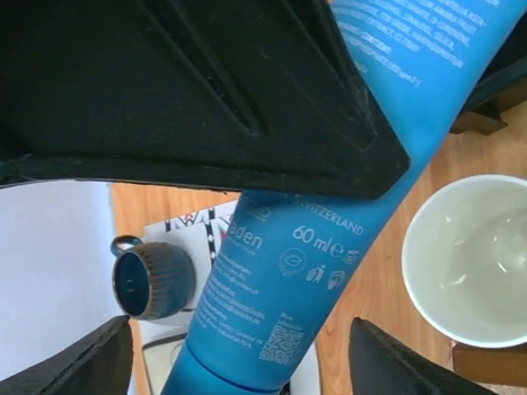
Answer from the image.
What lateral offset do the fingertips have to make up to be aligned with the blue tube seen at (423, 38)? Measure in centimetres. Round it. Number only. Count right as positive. +4
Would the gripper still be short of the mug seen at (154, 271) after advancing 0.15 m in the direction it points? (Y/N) Y
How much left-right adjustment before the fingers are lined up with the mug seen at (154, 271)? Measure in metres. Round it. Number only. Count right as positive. -0.09
